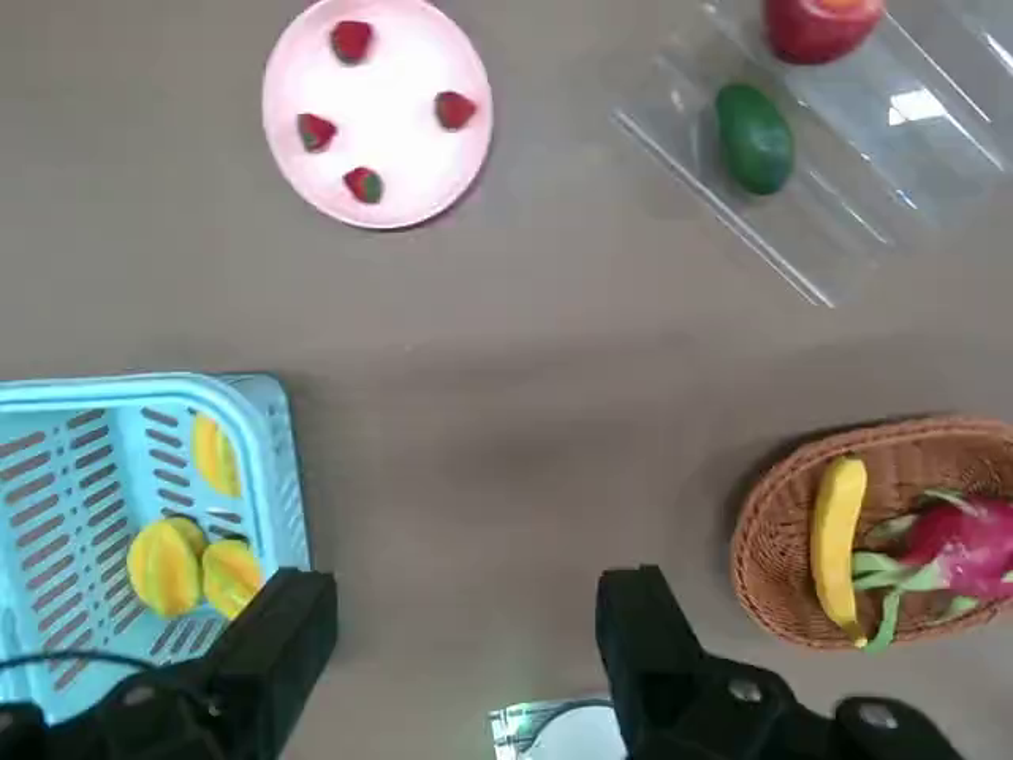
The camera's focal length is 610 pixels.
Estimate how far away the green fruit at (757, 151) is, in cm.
49.8
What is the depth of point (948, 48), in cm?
56.8
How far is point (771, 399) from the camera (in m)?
0.641
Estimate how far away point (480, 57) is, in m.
0.551
